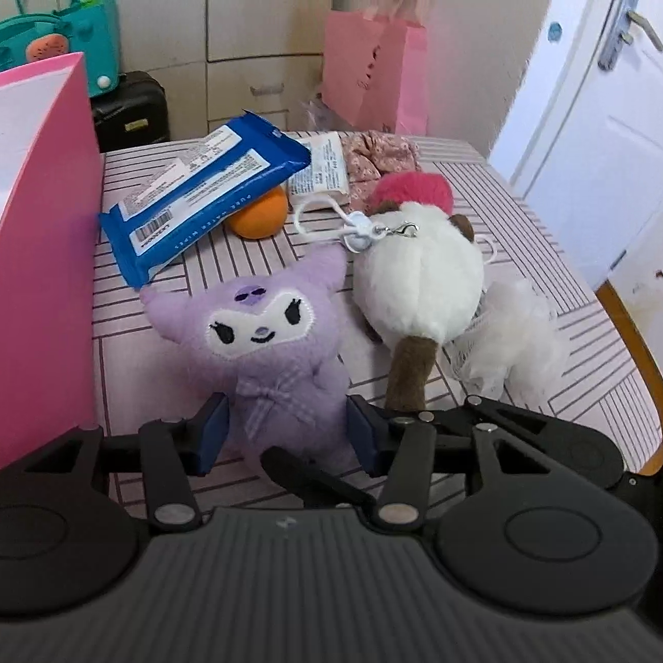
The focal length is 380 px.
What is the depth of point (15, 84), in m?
0.19
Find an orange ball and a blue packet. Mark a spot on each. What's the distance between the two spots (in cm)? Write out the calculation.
Orange ball: pixel (263, 217), depth: about 23.1 cm
Blue packet: pixel (246, 157), depth: about 21.5 cm
Gap across the image: about 3.5 cm
Depth gap = 23.1 - 21.5 = 1.6 cm
Distance = sqrt(gap across the image^2 + depth gap^2) = sqrt(3.5^2 + 1.6^2) = 3.8 cm
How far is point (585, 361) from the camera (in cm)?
22.5
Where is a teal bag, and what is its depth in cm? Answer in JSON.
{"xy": [84, 26], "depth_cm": 47.9}
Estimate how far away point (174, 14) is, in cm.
67.5
